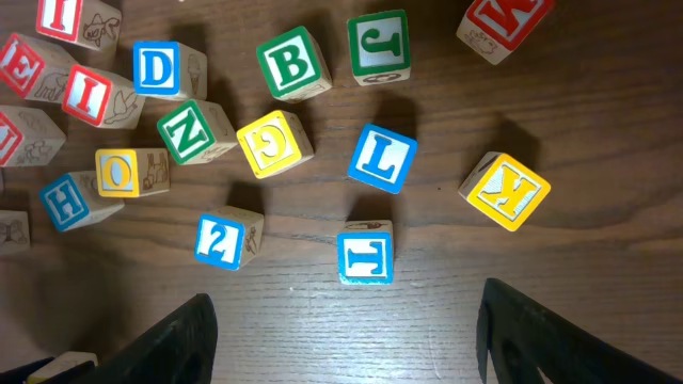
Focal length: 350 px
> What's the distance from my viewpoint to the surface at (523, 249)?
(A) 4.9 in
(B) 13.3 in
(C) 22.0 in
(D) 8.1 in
D
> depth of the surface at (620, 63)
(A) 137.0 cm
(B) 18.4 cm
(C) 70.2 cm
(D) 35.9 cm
B
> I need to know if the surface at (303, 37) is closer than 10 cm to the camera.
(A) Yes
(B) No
B
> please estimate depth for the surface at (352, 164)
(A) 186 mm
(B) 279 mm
A
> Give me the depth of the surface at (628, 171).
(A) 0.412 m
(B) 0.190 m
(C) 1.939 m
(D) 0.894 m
B
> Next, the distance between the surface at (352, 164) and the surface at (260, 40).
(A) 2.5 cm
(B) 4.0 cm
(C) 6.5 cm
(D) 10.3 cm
D
